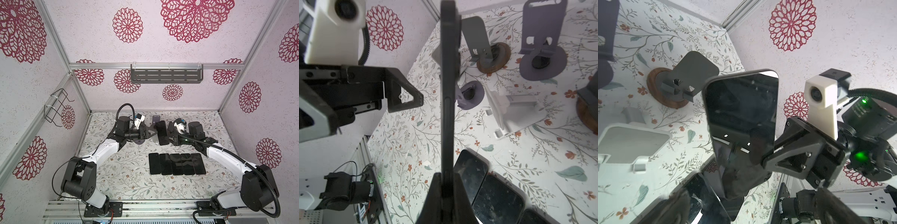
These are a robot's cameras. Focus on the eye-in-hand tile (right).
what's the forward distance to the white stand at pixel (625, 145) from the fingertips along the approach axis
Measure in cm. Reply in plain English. 7.7 cm or so.
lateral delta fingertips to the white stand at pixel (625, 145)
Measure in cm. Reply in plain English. Looks like 15.9 cm to the left.
